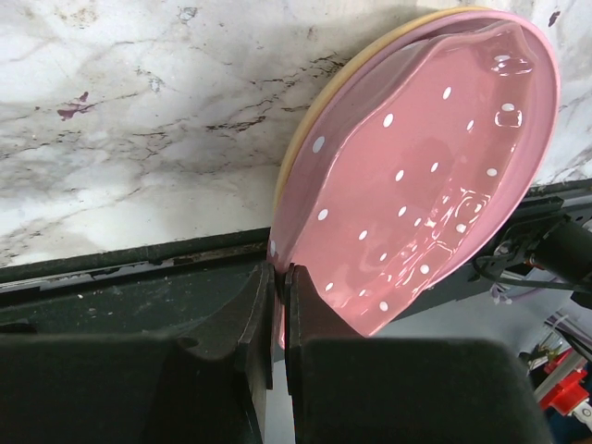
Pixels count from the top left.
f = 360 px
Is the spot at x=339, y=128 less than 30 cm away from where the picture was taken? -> yes
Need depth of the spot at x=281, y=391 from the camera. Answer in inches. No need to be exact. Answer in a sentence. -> The camera sees the spot at x=281, y=391 at a depth of 14 in.
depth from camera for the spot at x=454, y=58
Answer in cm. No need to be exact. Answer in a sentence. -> The spot at x=454, y=58 appears at a camera distance of 18 cm.
